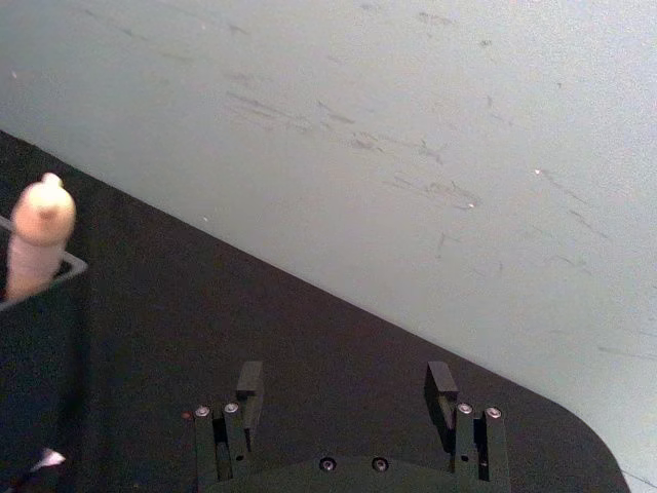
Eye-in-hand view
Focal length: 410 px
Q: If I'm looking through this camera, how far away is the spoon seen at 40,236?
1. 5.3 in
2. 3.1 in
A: 1
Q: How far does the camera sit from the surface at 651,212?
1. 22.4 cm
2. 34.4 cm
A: 2
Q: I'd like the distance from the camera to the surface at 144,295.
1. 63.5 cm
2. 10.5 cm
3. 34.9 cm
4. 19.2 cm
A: 3
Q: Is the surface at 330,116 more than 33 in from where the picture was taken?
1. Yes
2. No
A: 2
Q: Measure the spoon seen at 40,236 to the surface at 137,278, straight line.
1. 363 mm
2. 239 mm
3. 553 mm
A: 2
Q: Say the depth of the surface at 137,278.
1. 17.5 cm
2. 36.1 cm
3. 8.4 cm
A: 2
